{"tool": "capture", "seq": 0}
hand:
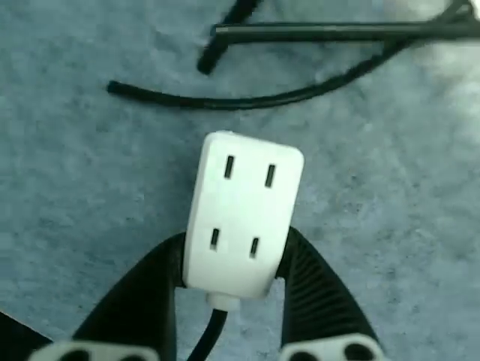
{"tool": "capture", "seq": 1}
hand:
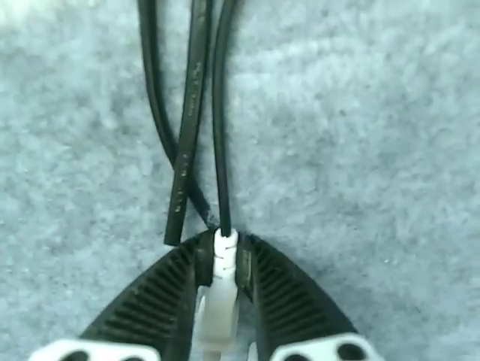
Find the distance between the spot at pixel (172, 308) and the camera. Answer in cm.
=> 8.8
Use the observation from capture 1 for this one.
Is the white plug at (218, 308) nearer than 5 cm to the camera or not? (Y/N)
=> N
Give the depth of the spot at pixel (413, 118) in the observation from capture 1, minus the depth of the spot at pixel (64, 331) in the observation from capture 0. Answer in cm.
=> -13.1
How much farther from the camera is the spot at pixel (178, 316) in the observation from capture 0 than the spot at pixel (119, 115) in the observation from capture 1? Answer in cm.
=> 11.2
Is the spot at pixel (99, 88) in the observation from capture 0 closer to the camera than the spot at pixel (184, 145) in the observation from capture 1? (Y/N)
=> N
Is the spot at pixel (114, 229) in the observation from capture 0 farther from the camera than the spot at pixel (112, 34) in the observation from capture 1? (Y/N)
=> Y
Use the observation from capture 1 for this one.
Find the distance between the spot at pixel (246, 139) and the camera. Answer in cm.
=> 10.0
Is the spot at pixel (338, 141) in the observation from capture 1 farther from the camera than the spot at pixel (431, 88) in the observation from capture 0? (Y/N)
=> N
